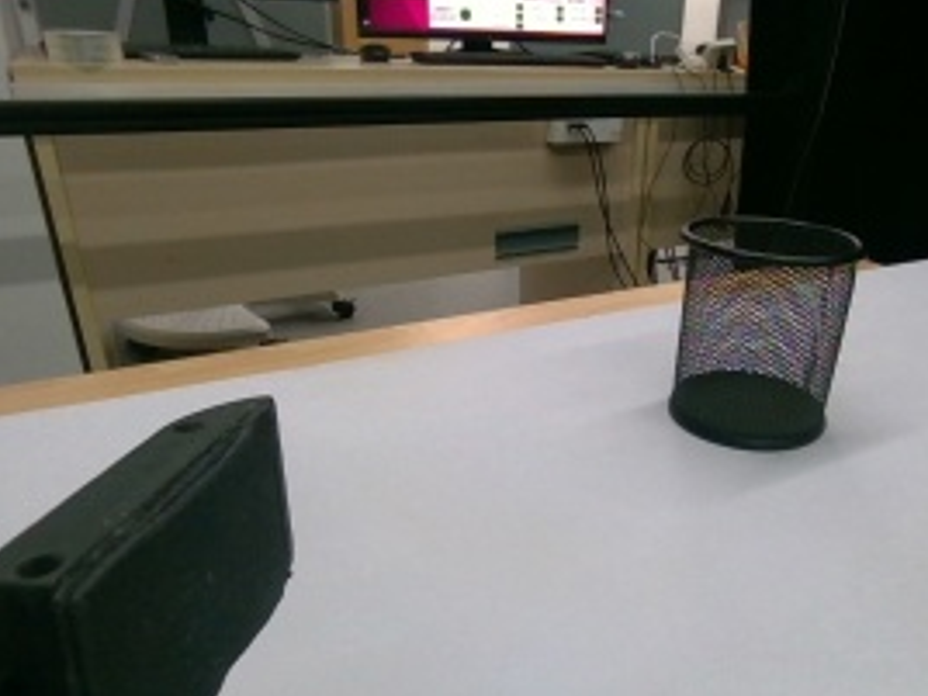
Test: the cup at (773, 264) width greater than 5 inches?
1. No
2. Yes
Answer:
1
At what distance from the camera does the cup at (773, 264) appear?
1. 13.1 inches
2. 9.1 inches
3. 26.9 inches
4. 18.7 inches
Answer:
1
